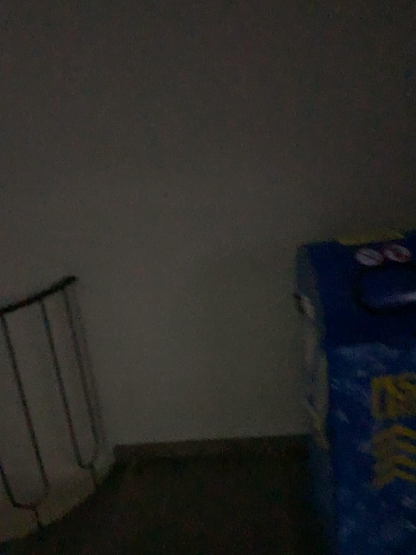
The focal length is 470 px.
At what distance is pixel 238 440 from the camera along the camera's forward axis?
2.13m

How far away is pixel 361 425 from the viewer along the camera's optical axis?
1.26m

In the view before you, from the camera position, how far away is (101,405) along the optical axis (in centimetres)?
216

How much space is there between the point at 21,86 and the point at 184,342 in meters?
1.20

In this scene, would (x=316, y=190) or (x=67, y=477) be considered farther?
(x=67, y=477)

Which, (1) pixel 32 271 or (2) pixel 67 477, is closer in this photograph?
(1) pixel 32 271

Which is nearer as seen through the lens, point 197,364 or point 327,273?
point 327,273

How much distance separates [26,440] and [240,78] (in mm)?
1906

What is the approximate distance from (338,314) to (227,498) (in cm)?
109

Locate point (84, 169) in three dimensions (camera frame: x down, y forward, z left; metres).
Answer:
(-0.40, 1.83, 0.48)

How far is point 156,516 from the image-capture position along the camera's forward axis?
73.2 inches

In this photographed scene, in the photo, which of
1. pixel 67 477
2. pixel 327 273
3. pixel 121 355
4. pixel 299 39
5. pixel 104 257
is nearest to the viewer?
pixel 327 273

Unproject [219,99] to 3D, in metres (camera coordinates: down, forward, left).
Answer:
(-0.63, 1.71, -0.04)

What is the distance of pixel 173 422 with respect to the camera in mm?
2143

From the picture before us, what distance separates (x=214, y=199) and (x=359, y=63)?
2.32 feet

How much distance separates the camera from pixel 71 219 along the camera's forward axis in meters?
1.89

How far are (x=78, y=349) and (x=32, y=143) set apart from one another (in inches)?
35.1

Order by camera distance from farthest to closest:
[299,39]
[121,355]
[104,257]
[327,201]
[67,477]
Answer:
[67,477]
[121,355]
[104,257]
[327,201]
[299,39]

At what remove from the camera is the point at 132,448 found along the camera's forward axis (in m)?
2.18

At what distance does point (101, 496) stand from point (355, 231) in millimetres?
1532

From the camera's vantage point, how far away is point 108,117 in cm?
176

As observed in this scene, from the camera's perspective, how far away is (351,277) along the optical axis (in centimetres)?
121

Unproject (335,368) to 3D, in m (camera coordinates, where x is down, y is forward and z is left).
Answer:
(0.28, 1.32, -0.37)
